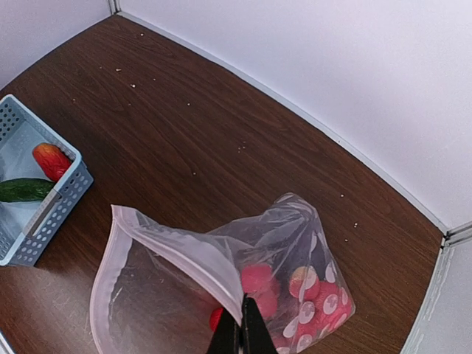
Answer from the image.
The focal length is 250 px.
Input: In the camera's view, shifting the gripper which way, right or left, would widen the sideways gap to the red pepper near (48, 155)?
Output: Right.
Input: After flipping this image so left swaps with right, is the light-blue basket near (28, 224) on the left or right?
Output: Right.
